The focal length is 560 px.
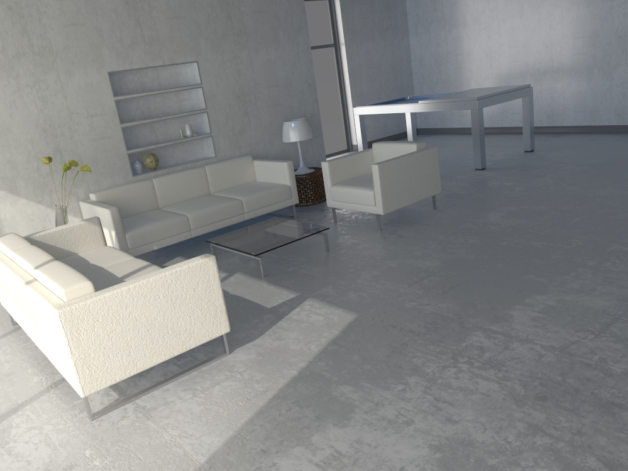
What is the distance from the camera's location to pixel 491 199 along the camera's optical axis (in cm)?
535

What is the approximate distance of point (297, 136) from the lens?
19.7 ft

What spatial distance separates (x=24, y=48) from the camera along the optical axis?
4.69 meters

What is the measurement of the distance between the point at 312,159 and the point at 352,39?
10.7ft

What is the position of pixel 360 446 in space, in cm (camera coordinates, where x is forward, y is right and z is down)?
(218, 18, 83)

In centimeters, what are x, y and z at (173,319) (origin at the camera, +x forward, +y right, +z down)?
(278, -70, 42)

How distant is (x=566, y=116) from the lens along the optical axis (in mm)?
8083

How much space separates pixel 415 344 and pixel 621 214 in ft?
8.21

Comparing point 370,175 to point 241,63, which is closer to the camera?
point 370,175

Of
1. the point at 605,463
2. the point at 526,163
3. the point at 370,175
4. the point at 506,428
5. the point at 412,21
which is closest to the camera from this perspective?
the point at 605,463

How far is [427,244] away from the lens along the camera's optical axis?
171 inches

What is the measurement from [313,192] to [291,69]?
148 centimetres

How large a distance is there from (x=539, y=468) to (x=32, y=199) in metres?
4.53

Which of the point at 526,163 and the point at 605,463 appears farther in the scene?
the point at 526,163

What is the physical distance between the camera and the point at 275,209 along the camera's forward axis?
18.1 ft

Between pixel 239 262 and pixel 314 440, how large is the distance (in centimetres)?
250

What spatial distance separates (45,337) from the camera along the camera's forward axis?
2841mm

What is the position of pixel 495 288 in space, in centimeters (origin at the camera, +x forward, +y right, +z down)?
(339, 110, 33)

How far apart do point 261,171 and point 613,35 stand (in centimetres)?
507

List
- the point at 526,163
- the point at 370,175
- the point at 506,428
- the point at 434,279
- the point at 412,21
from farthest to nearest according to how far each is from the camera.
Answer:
the point at 412,21, the point at 526,163, the point at 370,175, the point at 434,279, the point at 506,428

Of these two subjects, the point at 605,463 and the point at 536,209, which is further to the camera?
the point at 536,209

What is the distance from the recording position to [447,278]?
3.66 m

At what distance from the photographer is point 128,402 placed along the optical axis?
2745 mm
